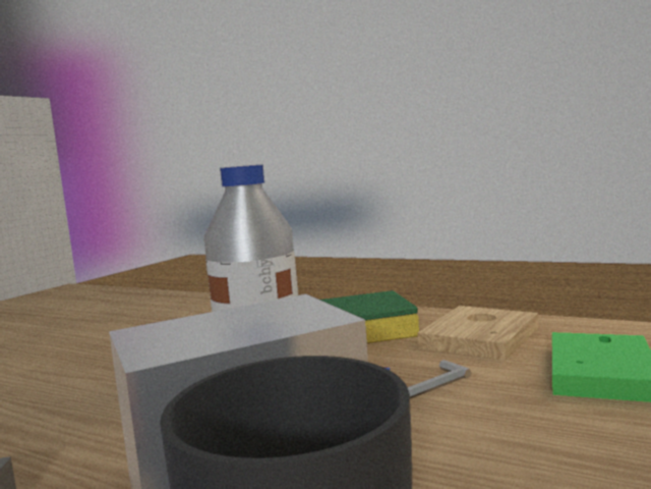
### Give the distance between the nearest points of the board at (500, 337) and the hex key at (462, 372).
29 mm

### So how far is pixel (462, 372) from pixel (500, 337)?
56 mm

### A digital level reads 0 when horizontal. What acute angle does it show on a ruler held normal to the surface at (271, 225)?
31°

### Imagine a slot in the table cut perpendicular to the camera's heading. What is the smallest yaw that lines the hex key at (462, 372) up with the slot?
34°

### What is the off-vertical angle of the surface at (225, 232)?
31°

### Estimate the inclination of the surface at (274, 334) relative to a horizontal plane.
1°

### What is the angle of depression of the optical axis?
8°

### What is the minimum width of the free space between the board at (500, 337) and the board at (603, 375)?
23 mm

